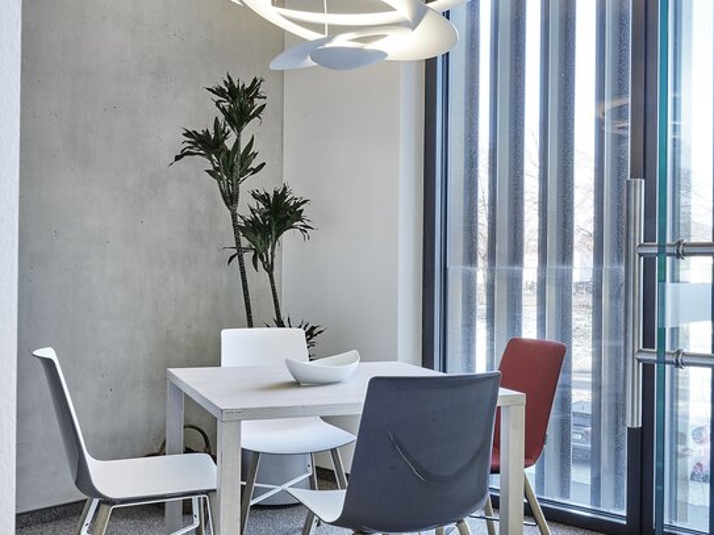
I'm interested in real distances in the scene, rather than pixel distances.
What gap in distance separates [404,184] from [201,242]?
1141 mm

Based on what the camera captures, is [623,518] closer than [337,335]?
Yes

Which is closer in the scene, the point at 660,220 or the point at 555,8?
the point at 660,220

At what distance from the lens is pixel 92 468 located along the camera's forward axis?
2.37 m

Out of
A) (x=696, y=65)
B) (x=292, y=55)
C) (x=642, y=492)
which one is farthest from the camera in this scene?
(x=642, y=492)

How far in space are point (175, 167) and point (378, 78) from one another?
1195mm

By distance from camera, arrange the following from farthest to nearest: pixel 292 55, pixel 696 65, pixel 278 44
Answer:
pixel 278 44 → pixel 292 55 → pixel 696 65

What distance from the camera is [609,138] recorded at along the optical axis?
3239 mm

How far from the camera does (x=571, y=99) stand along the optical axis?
3354 mm

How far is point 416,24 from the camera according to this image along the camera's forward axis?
7.48 feet

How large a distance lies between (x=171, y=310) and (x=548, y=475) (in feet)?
6.76

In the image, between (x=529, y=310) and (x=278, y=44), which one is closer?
(x=529, y=310)

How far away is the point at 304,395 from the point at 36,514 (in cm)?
181

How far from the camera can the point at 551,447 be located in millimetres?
3390

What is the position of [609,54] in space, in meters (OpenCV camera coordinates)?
(1.14, -0.96, 3.24)

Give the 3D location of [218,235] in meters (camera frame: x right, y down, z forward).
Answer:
(-0.77, -0.18, 3.98)

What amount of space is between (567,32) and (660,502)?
271 cm

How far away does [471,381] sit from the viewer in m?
1.89

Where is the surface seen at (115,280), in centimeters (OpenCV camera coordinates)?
(-120, 6, 354)

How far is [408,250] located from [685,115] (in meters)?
2.77

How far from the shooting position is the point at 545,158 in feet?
11.3

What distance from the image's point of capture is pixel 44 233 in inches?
130

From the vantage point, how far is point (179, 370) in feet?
9.18
